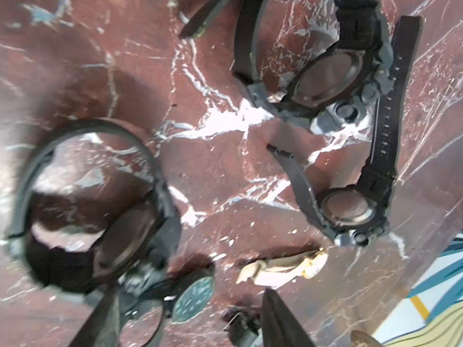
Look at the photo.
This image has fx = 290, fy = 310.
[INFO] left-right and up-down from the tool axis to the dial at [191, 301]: Right: 2mm, down: 111mm.
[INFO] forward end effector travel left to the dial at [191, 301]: 79mm.
